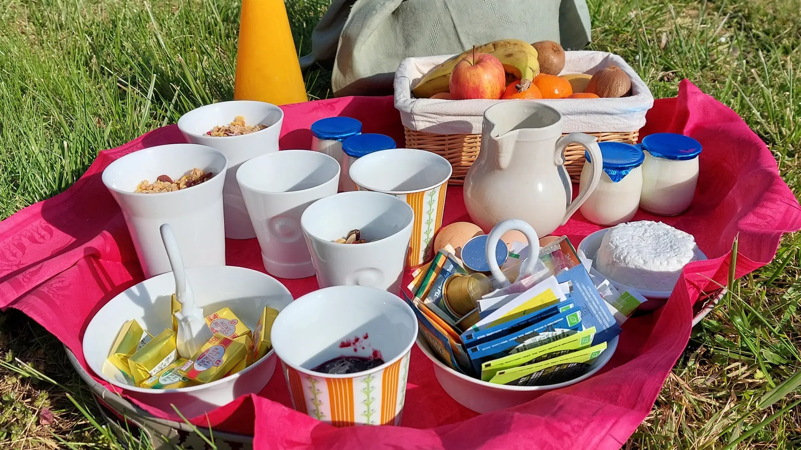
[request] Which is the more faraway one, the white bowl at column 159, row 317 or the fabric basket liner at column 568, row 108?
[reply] fabric basket liner
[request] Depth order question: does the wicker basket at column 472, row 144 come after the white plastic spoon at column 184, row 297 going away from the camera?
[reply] yep
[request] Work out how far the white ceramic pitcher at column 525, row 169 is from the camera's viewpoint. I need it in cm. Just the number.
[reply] 74.0
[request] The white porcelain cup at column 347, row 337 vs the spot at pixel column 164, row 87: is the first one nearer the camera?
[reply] yep
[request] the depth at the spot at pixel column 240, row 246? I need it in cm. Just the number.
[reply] 81.3
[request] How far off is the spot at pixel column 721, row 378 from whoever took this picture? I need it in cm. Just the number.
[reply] 72.8
